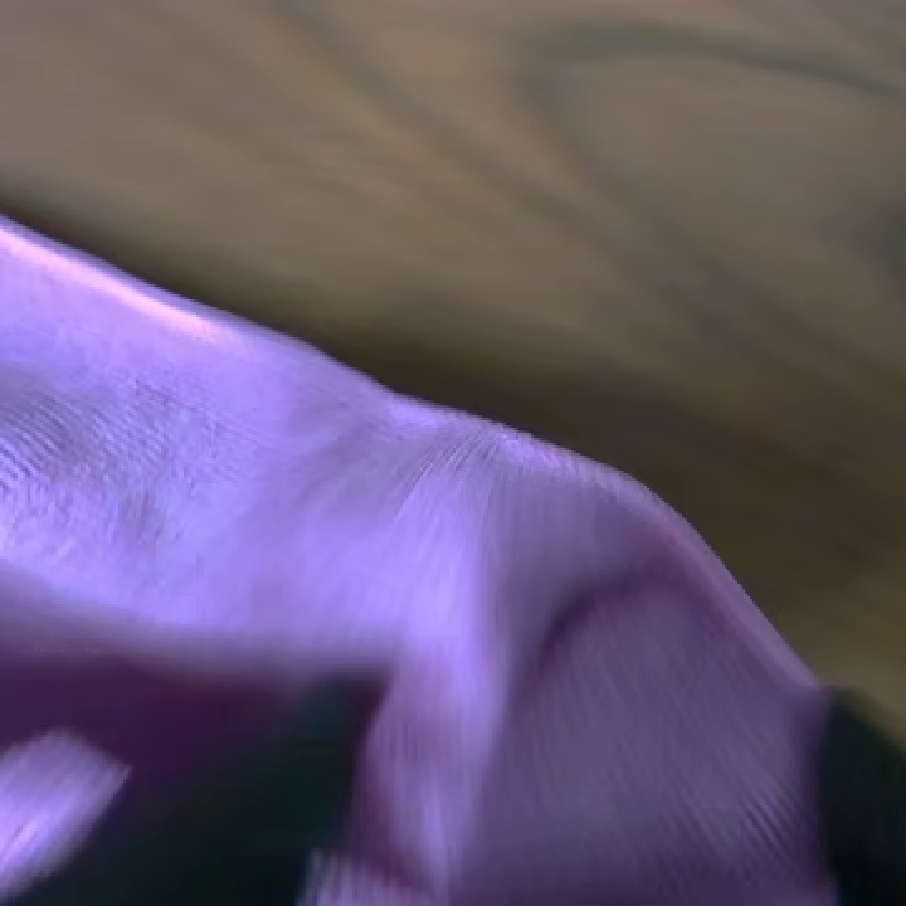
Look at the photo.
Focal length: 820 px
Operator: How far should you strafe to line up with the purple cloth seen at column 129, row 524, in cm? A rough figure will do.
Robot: It's 10 cm to the left.
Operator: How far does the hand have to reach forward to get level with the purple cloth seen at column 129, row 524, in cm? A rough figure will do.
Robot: Roughly 8 cm ahead of the tips.
